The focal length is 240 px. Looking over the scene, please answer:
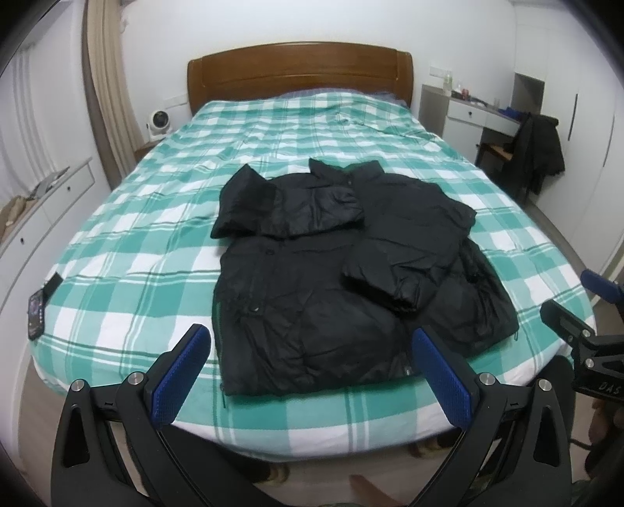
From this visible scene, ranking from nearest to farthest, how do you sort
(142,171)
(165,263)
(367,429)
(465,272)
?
(367,429) → (465,272) → (165,263) → (142,171)

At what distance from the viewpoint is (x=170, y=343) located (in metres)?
0.30

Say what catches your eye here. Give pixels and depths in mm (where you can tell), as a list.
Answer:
- black puffer jacket [312, 296]: 311 mm
- wooden headboard [300, 74]: 1419 mm
- phone [36, 316]
- bed [129, 242]: 468 mm

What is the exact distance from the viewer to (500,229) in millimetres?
502

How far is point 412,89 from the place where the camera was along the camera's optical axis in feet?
4.82

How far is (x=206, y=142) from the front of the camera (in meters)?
1.01

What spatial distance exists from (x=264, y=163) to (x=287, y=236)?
43.8cm

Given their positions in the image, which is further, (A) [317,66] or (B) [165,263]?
(A) [317,66]

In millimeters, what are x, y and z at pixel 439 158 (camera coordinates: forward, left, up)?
(833, -540, 410)

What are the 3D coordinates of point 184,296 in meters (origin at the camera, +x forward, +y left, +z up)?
(0.365, 0.214, -0.068)

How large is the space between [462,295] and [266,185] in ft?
1.42

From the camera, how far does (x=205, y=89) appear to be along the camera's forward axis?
4.675 ft

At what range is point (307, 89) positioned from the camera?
1.49m

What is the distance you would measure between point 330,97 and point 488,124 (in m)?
1.30

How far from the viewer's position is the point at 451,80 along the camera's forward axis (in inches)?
53.57

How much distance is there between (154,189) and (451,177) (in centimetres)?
100.4

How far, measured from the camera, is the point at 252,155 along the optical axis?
0.83 meters

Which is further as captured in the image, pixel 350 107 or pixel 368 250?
pixel 350 107
